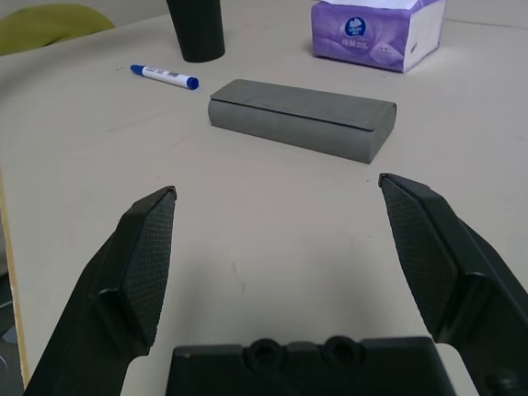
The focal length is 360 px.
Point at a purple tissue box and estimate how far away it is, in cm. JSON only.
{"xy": [383, 38], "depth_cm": 38.4}
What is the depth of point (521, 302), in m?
0.07
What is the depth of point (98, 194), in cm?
28.3
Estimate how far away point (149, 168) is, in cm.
30.2
